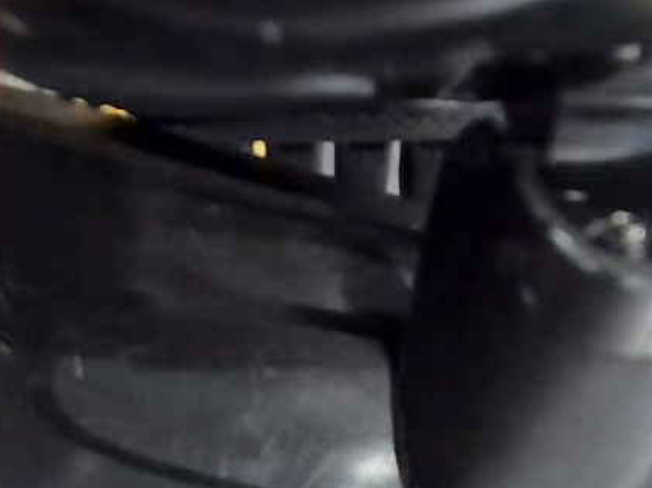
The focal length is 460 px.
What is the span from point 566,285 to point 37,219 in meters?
0.072

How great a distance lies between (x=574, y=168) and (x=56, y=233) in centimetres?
7.1

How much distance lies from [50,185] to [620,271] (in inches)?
2.92

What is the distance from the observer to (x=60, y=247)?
0.071 metres

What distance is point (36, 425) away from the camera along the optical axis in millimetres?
74

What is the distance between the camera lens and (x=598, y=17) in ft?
0.126

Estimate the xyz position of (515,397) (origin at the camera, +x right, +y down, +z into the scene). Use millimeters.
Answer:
(22, 18, 53)

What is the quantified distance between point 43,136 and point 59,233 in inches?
0.58

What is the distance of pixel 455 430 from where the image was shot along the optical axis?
6.3 cm

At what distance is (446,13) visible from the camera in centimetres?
3.9

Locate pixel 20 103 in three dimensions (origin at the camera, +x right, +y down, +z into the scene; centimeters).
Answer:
(-4.6, -2.1, 6.9)

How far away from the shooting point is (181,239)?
0.241ft

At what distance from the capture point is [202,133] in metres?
0.070

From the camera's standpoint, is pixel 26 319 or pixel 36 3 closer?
pixel 36 3

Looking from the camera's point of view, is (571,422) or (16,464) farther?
(16,464)

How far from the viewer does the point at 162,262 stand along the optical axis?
0.242ft

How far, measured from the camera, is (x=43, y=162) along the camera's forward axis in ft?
0.227

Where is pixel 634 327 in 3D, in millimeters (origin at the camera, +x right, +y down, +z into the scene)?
(29, 8, 43)

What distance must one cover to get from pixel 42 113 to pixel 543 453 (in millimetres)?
83

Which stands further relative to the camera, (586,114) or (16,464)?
(16,464)

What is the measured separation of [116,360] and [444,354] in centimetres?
5.1
